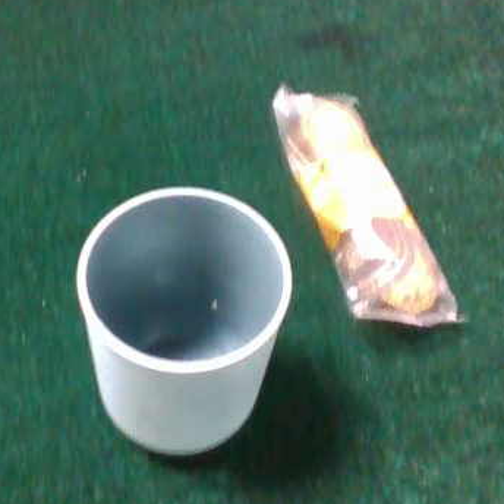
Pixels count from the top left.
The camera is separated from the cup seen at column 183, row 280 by 363 millimetres.
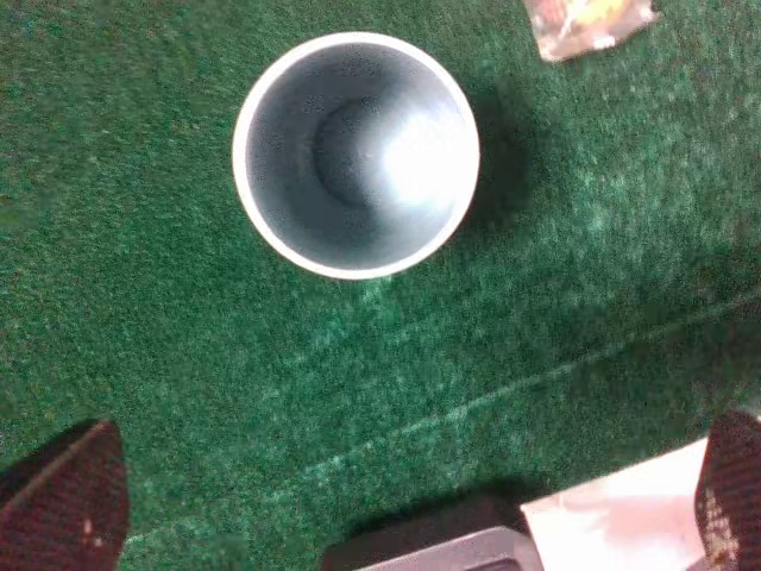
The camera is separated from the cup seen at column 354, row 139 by 313 millimetres.
